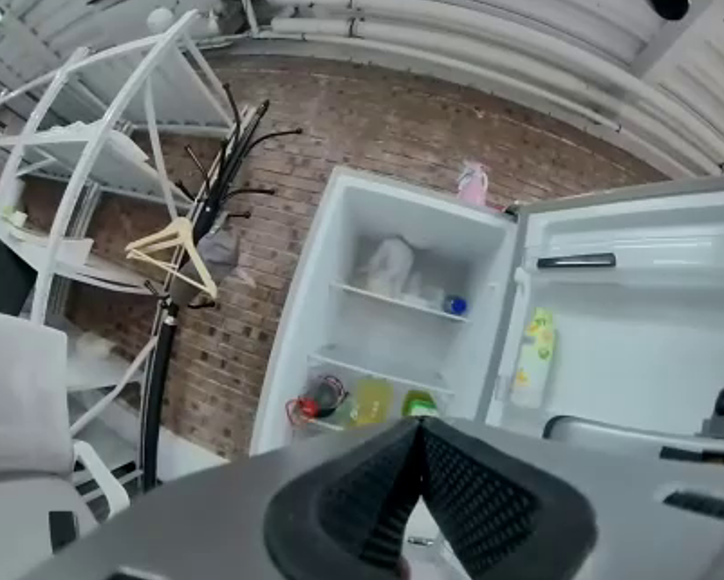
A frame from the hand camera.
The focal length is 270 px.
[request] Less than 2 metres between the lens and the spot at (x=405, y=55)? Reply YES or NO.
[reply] YES
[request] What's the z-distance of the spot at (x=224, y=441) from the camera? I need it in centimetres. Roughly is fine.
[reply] 118 centimetres
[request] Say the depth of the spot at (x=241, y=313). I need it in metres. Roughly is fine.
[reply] 1.26 metres
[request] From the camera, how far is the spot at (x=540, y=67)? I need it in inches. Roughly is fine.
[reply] 39 inches
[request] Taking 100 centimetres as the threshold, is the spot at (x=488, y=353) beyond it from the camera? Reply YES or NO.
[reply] NO
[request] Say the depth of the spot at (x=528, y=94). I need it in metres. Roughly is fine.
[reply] 1.20 metres
